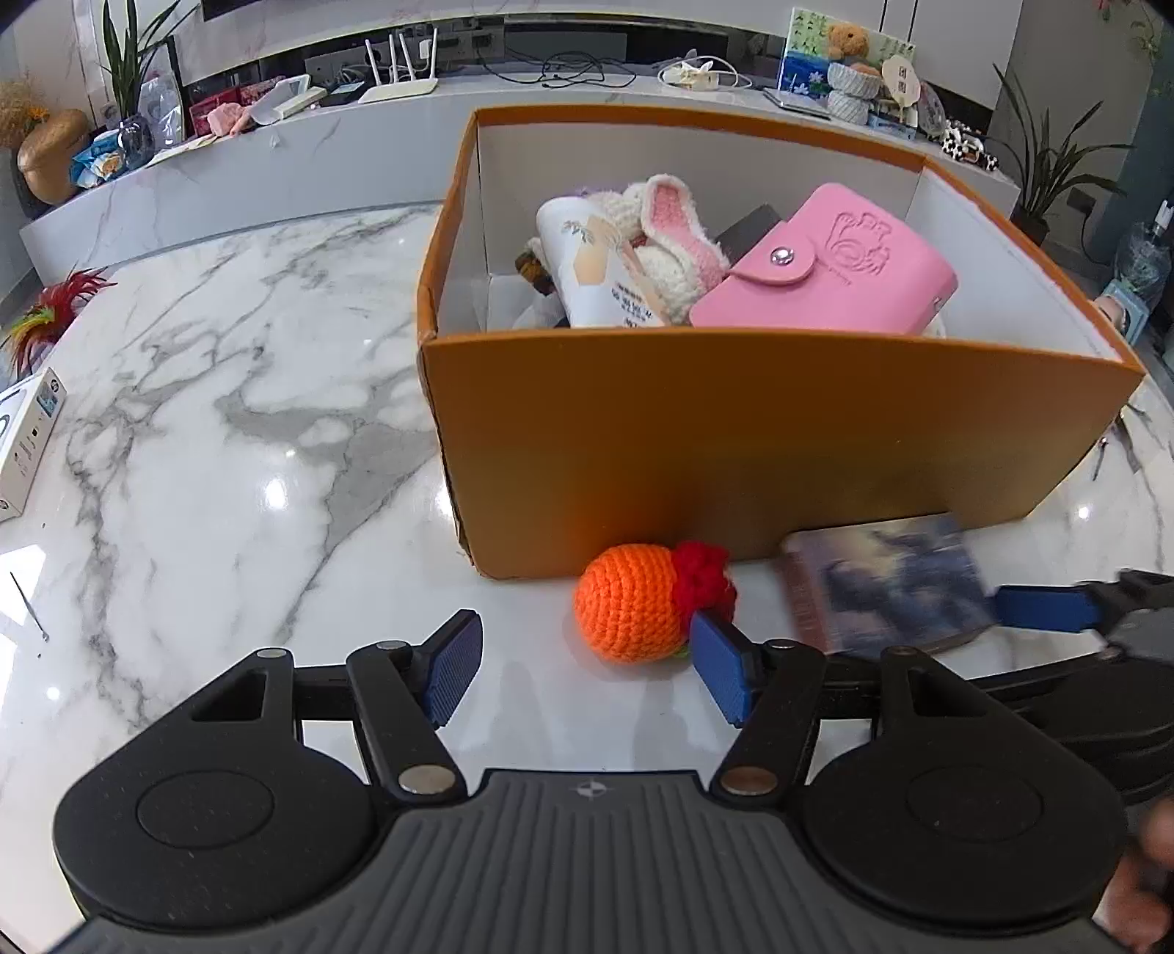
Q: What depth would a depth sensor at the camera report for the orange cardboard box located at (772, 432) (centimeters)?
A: 14.7
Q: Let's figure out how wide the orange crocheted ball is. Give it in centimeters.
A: 5.2
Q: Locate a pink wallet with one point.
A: (828, 270)
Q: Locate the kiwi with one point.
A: no kiwi visible
